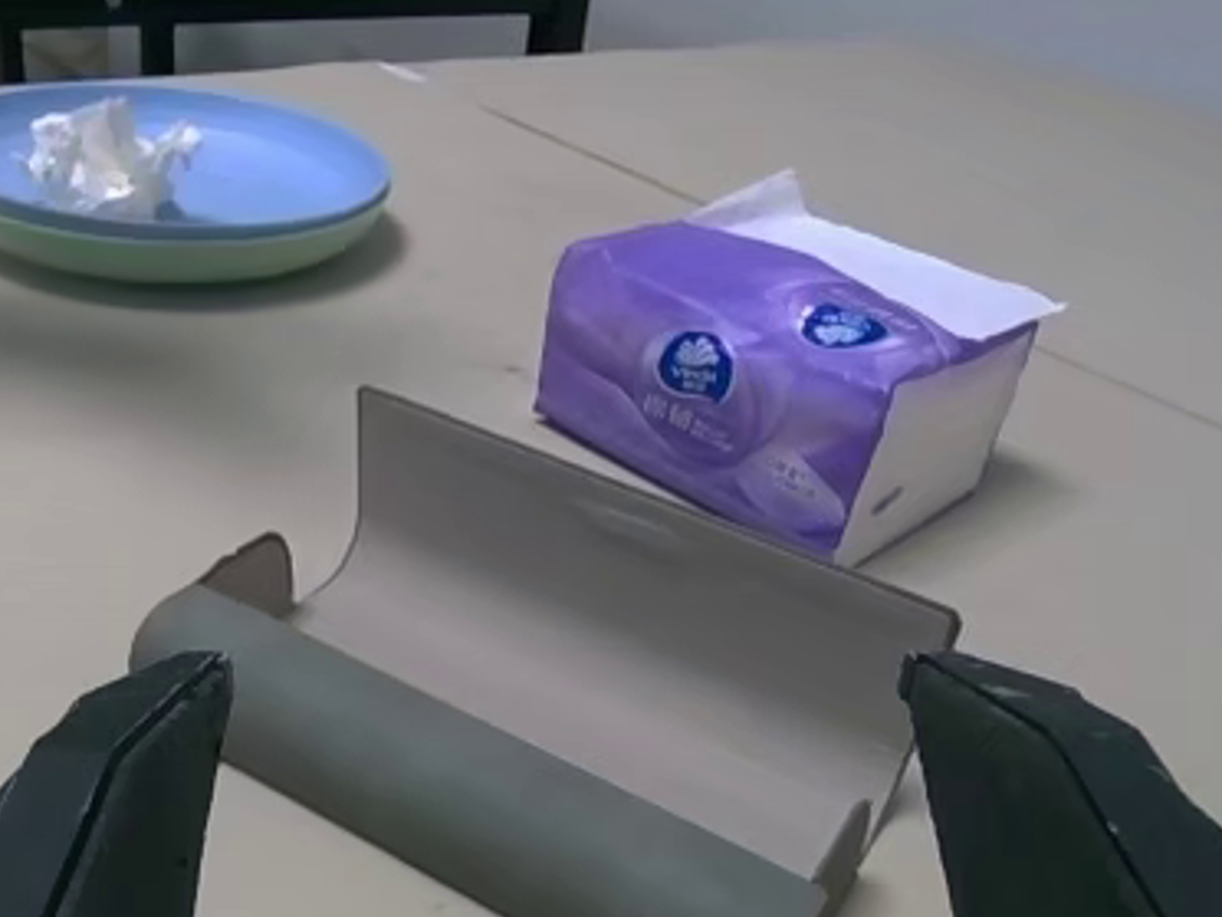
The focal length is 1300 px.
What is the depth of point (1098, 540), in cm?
40.8
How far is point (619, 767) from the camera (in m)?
0.291
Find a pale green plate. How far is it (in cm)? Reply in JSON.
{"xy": [50, 248], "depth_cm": 48.2}
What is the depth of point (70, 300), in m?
0.483
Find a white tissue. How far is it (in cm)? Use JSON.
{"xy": [90, 159], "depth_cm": 48.6}
